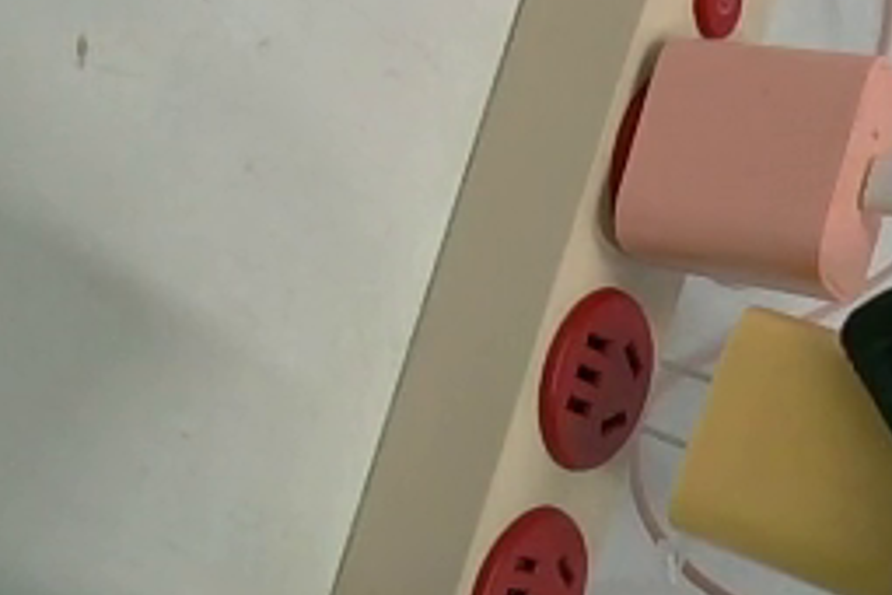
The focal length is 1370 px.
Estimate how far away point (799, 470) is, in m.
0.226
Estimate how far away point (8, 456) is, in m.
0.201
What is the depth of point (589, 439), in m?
0.270
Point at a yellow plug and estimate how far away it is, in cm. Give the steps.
Position in the image: (799, 484)
Endpoints: (782, 573), (859, 385)
Size in the image = sqrt((859 - 782)^2 + (573 - 385)^2) = 203 px
Physical size: about 3.3 cm
Distance from the camera = focal length * physical size / size in the image = 1370 * 3.3 / 203 = 22.3 cm
